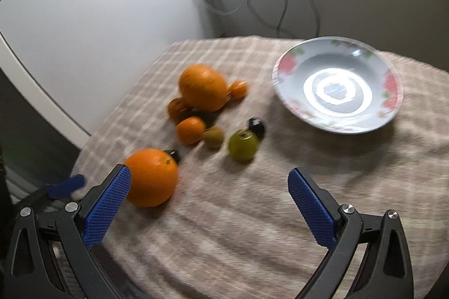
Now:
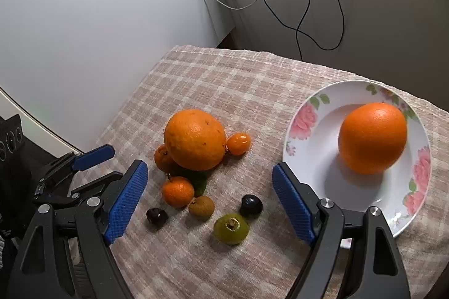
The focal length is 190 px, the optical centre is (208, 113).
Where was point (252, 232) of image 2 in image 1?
[261, 151]
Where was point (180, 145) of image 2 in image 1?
[194, 82]
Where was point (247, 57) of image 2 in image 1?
[238, 40]
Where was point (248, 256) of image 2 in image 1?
[262, 169]
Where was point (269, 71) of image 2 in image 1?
[257, 46]
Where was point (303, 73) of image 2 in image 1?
[283, 45]
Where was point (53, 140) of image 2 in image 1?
[62, 118]
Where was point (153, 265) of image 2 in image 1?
[167, 207]
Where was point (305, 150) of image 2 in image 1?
[291, 81]
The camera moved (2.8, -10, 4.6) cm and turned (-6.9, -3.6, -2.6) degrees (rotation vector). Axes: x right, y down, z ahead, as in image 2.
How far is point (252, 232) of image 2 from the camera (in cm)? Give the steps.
Match in image 1: (261, 151)
Lens distortion: too large to triangulate
Depth ≈ 16.1 cm
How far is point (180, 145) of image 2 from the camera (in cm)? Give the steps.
Match in image 1: (194, 82)
Lens distortion: small
Without the rotation = (194, 82) rotated by (6.9, 3.6, 2.6) degrees = (208, 58)
Parallax in y = 58 − 145 = -87 px
Pixels from centre = 58 − 113 = -55 px
Depth = (focal length × move down − pixels from centre × move ahead) / parallax = (190 × (-10) − (-55) × 4.6) / (-87) = (-1900 − (-253)) / (-87) = -1647 / (-87) = 18.9 cm
